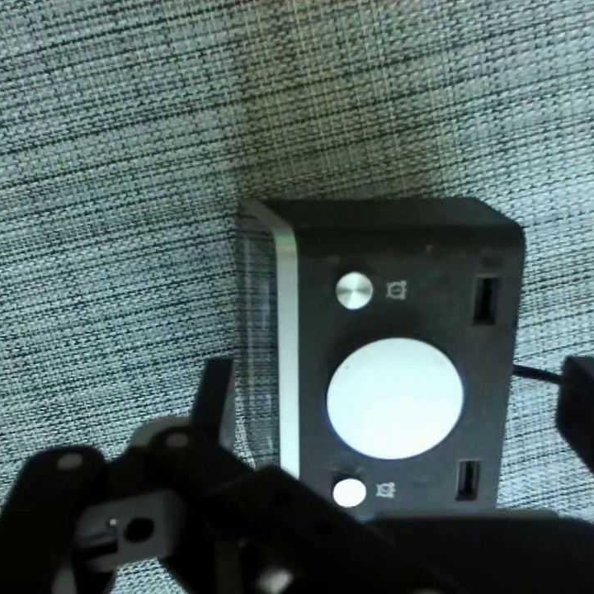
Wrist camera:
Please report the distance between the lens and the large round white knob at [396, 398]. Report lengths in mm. About 177 millimeters.
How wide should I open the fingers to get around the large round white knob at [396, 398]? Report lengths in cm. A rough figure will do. About 4 centimeters.
